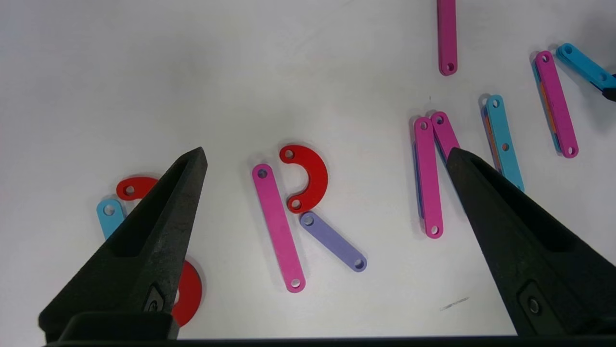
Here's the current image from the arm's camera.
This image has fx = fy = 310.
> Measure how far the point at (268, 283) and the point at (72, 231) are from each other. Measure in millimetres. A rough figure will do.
187
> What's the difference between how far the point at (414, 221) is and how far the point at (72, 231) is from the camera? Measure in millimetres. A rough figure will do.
58
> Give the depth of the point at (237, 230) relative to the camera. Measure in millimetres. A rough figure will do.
305
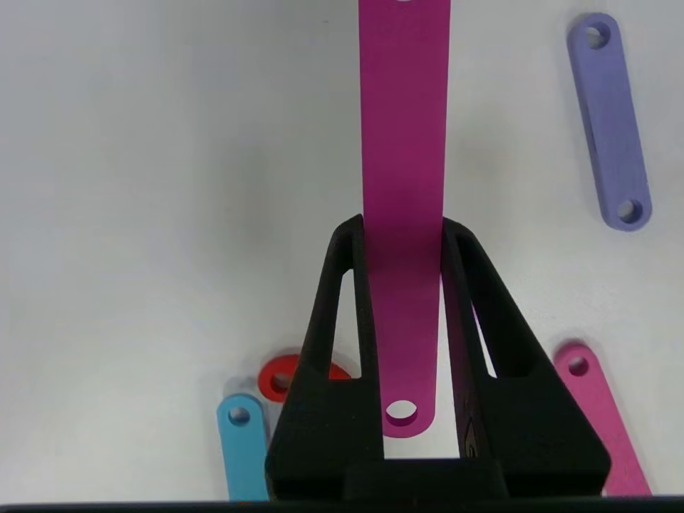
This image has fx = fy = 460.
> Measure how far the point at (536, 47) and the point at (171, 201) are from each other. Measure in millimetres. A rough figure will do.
168
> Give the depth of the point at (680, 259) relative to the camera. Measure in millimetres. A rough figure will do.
190
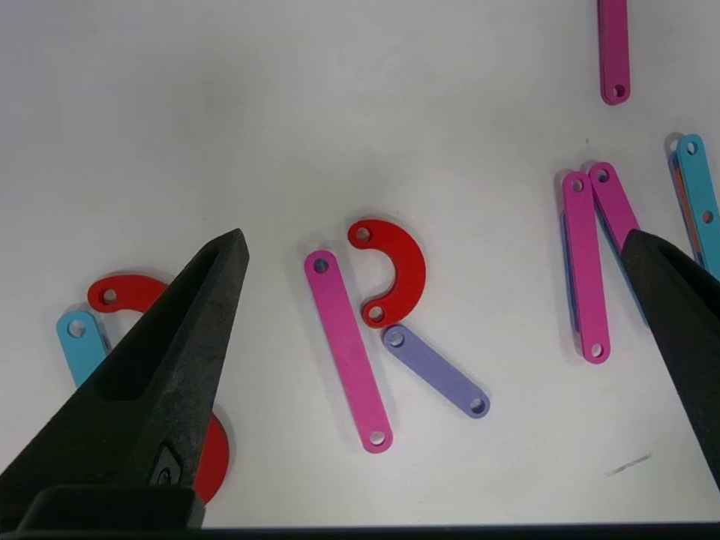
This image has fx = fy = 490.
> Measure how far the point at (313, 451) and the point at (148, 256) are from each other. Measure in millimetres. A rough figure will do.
156
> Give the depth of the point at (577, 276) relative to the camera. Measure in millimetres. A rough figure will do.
313
